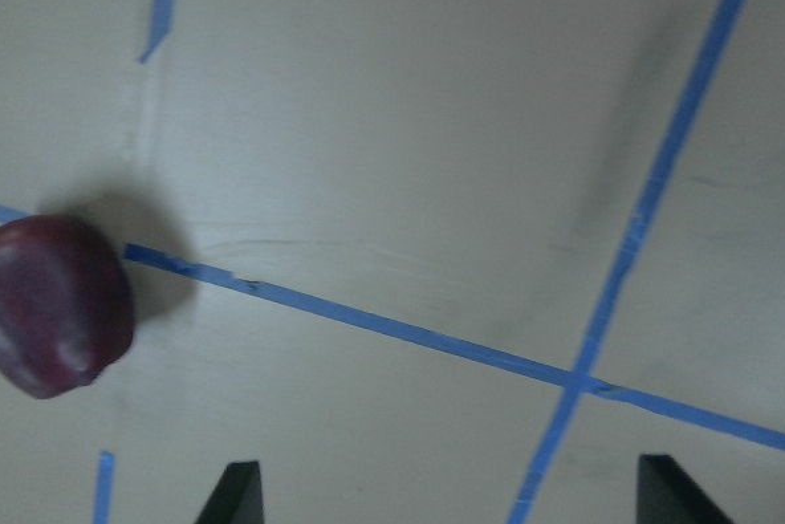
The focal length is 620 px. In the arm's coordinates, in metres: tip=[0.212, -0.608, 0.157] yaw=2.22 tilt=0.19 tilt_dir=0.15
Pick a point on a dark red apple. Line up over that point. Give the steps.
Dark red apple: at (55, 315)
Going straight down, the gripper lands at: (454, 279)
Offset right in the image ≈ -0.187 m
Offset up in the image ≈ -0.003 m
Image right, in the arm's axes = (cos(yaw), sin(yaw)) = (cos(2.22), sin(2.22)) = (-0.605, 0.797)
Image up, in the arm's axes = (-sin(yaw), cos(yaw)) = (-0.797, -0.605)
Move = offset right × image right + offset up × image up = -0.187 × (-0.605, 0.797) + (-0.003) × (-0.797, -0.605) = (0.116, -0.147) m
Target = tip + move = (0.212, -0.608) + (0.116, -0.147) = (0.328, -0.755) m
Distance to move = √(0.116² + (-0.147)²) = 0.187 m
Lined up already (within 0.02 m)? 0.187 ≥ 0.02, so no
